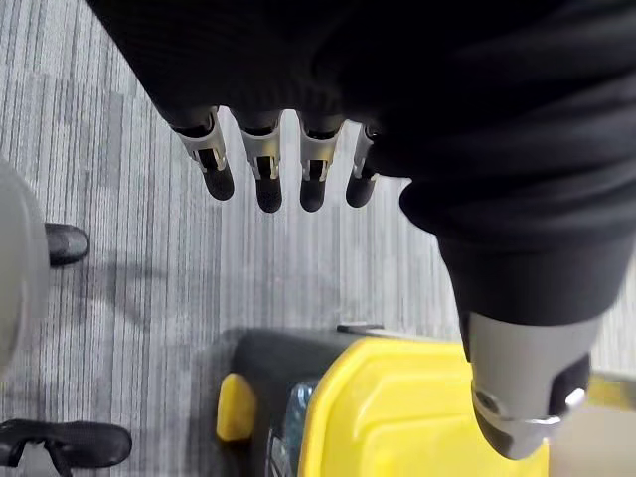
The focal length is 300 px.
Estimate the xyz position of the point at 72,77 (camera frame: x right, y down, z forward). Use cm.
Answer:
(-41.7, -28.3, 49.4)

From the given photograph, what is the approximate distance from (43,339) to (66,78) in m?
0.42

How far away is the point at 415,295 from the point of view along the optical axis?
0.87m

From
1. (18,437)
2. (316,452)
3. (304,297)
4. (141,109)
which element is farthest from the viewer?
(304,297)

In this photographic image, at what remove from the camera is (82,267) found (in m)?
0.49

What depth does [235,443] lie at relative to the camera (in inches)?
21.75

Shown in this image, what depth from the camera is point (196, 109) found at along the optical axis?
9.5 cm

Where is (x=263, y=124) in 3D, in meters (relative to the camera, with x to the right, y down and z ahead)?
(-0.024, -0.048, 0.116)

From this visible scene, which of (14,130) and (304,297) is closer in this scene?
(14,130)

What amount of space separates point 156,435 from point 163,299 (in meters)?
0.23

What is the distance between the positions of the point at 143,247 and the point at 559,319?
0.60 metres

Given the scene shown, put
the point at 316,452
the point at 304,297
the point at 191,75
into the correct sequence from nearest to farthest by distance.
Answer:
the point at 191,75 < the point at 316,452 < the point at 304,297

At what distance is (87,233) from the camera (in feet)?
1.63

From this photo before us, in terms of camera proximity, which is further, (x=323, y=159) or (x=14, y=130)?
(x=14, y=130)

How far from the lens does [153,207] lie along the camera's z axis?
0.55 metres

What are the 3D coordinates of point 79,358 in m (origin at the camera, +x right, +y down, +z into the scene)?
(-0.392, 0.175, 0.482)

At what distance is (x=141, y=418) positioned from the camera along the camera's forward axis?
51.8 centimetres

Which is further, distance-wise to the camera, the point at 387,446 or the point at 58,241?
the point at 58,241

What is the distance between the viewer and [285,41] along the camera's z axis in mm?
57

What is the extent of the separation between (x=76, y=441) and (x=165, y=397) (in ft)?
0.43

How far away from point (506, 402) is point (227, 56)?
5.24 inches

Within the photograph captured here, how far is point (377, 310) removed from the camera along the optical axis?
791mm

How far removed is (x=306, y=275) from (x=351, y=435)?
1.548 feet
